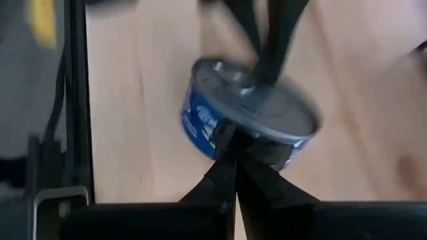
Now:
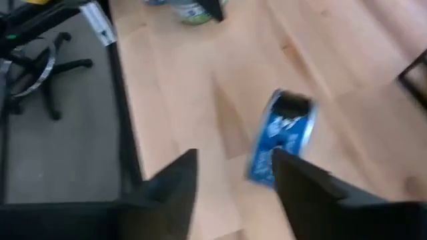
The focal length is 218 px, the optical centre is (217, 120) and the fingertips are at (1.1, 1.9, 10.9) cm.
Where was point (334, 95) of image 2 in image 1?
[343, 55]
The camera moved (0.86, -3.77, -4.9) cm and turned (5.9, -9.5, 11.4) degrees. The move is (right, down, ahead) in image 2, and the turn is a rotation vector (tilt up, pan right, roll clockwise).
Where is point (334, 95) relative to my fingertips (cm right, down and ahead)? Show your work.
Same point in image 1: (343, 55)
Lens distortion: small
Corrected for the turn = (343, 55) rotated by (-5.9, 9.5, -11.4) degrees = (376, 44)
Shift in y = 44 − 95 = -51 px
Pixels from centre = 44 − 120 = -76 px
Depth = (focal length × move down − pixels from centre × move ahead) ÷ shift = (218 × (-3.77) − (-76) × (-4.9)) ÷ (-51) = (-821.86 − 372.4) ÷ (-51) = -1194.26 ÷ (-51) = 23.4 cm
Right of the camera ≈ 12.8 cm
Down from the camera ≈ -2.7 cm
From the fingertips = (right, down, depth) − fingertips = (12.8, -2.7, 23.4) − (1.1, 1.9, 10.9) = (11.7, -4.6, 12.5) cm
Between the fingers? no
